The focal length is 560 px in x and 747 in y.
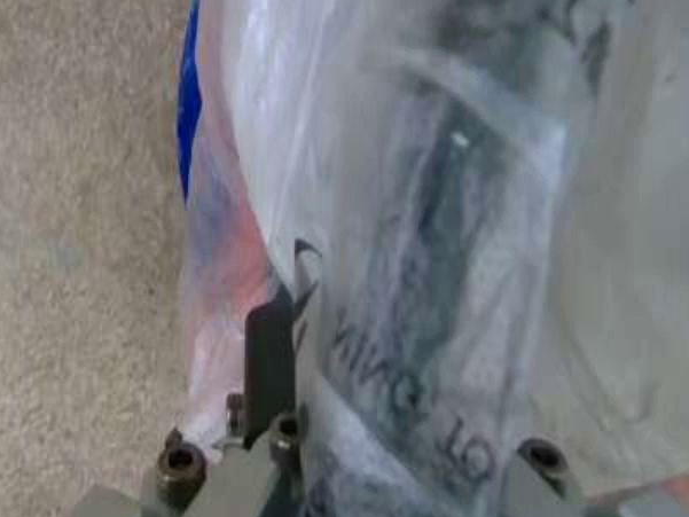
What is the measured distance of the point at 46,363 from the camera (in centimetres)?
30.5

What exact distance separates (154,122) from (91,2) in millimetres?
56

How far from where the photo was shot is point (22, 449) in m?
0.309

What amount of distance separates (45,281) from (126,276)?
0.046 m

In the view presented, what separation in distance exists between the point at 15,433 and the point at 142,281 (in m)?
0.104

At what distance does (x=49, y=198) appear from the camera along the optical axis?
293 millimetres

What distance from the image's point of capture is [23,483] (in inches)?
12.27

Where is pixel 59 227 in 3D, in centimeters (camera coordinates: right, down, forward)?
(-16.0, -1.3, 29.6)

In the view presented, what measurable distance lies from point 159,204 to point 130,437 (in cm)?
10.9

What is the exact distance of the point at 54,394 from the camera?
308mm

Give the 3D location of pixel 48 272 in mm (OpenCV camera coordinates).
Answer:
(-167, 5, 298)

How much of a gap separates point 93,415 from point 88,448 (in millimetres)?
17

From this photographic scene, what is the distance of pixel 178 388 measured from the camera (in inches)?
12.80

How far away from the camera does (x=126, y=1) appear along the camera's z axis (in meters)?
0.289

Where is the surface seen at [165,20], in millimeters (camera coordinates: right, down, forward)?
(-96, -96, 295)

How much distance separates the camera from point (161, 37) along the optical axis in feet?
0.969

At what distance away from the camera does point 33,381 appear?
0.999 feet
